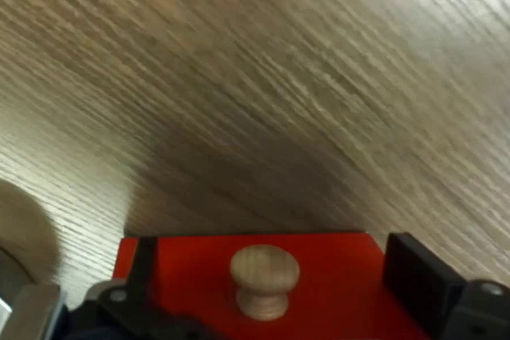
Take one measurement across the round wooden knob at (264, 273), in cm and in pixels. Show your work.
Real span ~ 2.9 cm
Opposite edges: (264, 244), (264, 321)
Span in the image = 321 - 244 = 77 px
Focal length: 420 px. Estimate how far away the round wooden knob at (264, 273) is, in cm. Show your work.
Distance = focal length * real span / span in the image = 420 * 2.9 / 77 = 15.8 cm
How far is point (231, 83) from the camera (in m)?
0.163
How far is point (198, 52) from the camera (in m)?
0.156
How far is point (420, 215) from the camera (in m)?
0.197
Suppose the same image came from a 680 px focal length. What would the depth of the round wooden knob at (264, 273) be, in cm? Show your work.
Distance = focal length * real span / span in the image = 680 * 2.9 / 77 = 25.6 cm
